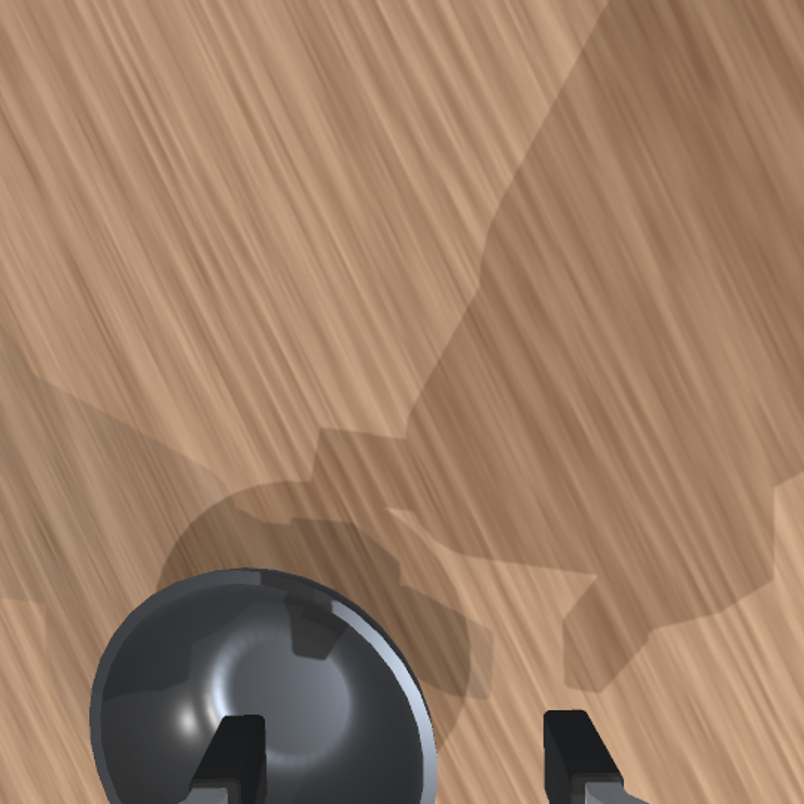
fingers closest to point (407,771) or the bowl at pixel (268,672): Point (407,771)
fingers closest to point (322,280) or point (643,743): Point (643,743)
